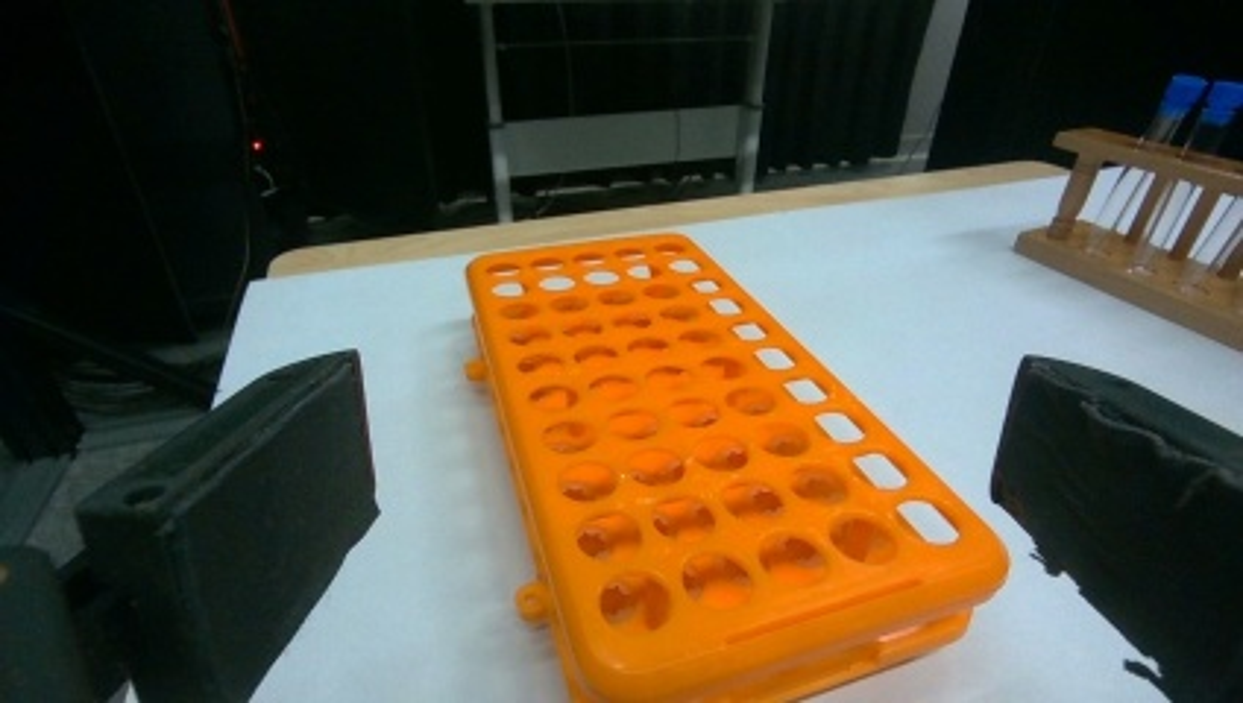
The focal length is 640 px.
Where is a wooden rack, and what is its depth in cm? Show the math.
Pixel: (1144, 276)
Endpoints: (1127, 299), (1183, 151)
Size in the image = √((1183 - 1127)² + (299 - 151)²) = 158 px
Physical size ≈ 9.0 cm
Depth = focal length × physical size / size in the image = 640 × 9.0 / 158 = 36.5 cm
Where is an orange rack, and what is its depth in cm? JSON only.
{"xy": [705, 452], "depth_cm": 21.4}
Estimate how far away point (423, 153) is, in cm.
160.2
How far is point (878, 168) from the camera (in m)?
2.620
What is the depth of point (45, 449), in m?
1.137
